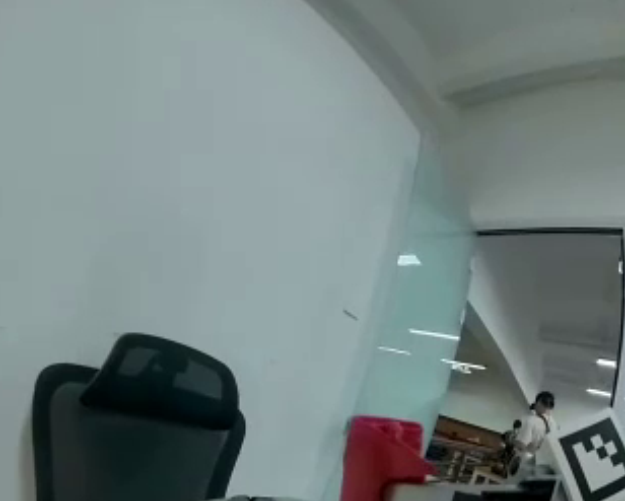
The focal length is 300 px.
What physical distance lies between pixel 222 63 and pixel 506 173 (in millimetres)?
1963

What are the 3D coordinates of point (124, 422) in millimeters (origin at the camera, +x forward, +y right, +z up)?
(492, -394, -349)

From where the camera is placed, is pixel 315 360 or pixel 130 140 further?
pixel 315 360

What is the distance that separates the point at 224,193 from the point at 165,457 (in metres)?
0.724

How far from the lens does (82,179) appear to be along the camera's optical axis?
2.003 feet

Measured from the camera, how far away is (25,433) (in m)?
0.401

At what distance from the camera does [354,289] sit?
1230mm

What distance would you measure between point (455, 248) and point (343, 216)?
95.1 centimetres

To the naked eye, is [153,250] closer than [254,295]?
Yes

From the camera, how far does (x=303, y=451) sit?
37.84 inches

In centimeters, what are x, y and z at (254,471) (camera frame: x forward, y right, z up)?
(80.3, -16.6, -71.0)

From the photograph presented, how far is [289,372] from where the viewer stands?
95.5 cm

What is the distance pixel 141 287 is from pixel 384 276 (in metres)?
1.023

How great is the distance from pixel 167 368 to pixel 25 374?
1.086 feet

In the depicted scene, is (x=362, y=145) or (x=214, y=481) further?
(x=362, y=145)

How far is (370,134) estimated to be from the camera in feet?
4.711

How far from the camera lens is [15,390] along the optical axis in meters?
0.414

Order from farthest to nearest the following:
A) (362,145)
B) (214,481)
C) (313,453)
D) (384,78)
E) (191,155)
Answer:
(384,78) > (362,145) > (313,453) > (191,155) > (214,481)

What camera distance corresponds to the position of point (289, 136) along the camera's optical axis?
1082 millimetres

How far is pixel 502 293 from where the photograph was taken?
9.664ft

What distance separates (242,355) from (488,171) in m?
2.159

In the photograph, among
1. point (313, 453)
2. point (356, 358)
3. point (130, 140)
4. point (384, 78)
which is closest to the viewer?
point (130, 140)

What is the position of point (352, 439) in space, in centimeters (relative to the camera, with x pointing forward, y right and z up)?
(20.5, 3.6, -14.0)
